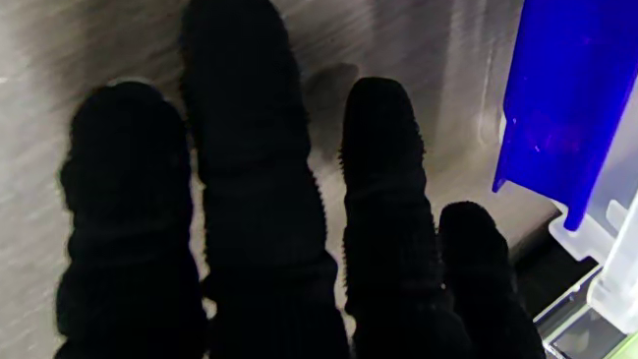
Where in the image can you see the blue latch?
(604,6)

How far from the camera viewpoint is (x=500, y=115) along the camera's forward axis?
0.18m

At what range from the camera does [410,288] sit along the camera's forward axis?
102 mm

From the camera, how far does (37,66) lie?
0.10 metres

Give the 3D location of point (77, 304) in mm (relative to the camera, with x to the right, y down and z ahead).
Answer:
(-39, 20, 97)

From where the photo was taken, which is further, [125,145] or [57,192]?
[57,192]

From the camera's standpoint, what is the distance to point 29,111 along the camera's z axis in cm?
10.2

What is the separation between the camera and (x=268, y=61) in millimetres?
92

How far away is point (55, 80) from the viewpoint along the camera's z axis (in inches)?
3.94

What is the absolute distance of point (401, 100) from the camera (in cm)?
11.4

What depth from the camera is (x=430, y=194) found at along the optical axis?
0.19 meters

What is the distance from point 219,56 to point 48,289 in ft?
0.25

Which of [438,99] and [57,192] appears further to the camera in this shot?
[438,99]

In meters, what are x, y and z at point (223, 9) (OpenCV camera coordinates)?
(-0.016, -0.029, 0.092)

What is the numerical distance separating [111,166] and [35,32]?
0.03 metres

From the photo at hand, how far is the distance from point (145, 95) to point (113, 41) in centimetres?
1.3

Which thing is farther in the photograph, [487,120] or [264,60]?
[487,120]

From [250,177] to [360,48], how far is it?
52 mm
